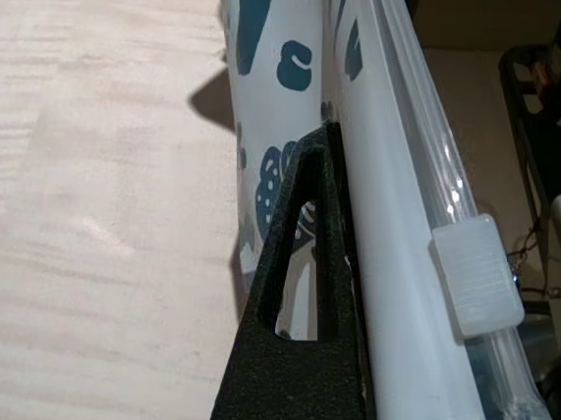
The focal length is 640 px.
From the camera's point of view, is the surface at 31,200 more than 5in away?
Yes.
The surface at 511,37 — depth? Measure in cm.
152cm.
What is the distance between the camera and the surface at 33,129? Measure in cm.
31cm.
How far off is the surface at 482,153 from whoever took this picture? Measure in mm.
1364mm.
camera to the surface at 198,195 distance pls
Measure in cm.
30cm.
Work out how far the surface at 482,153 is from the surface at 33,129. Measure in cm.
119cm.
